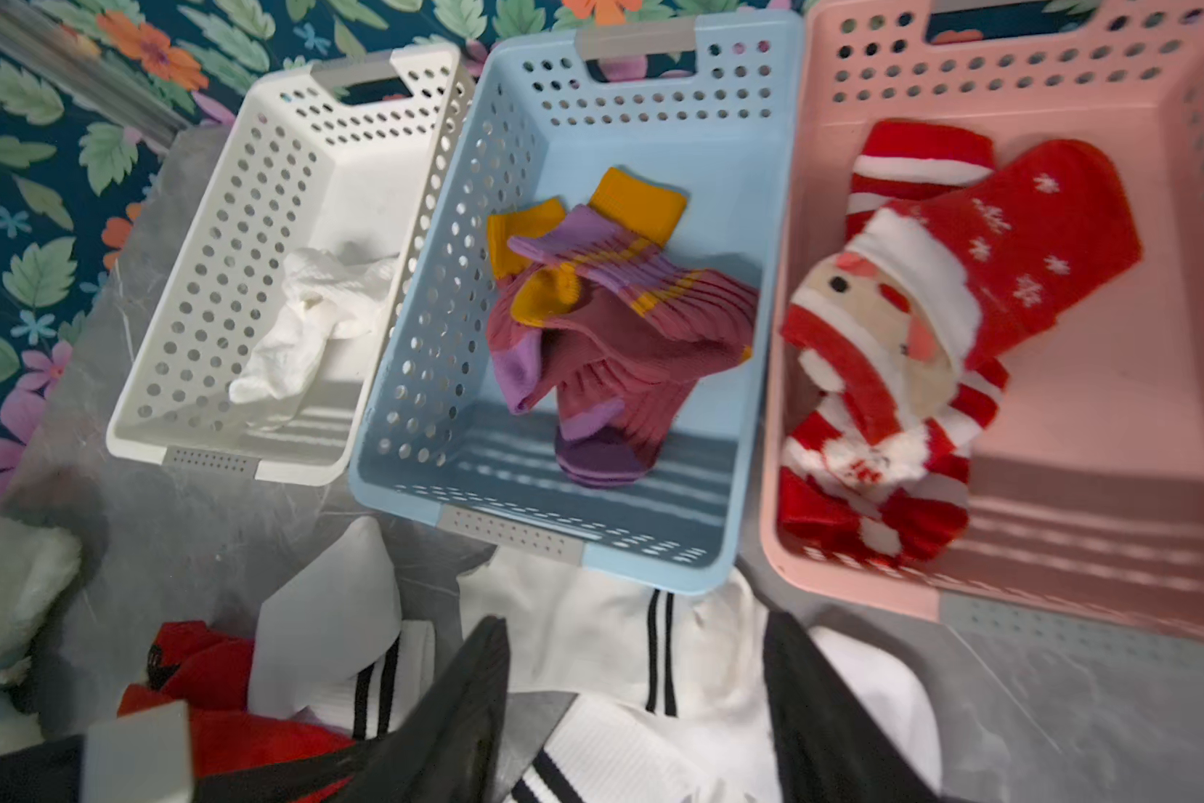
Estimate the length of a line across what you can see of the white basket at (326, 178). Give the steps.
Physical size ≈ 29.4 cm
Edge pixels: (218, 470), (363, 58)
Size in the image = √((363 − 218)² + (470 − 58)²) = 437 px
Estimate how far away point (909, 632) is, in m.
0.25
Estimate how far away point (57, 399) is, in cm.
48.6
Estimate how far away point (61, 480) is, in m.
0.45
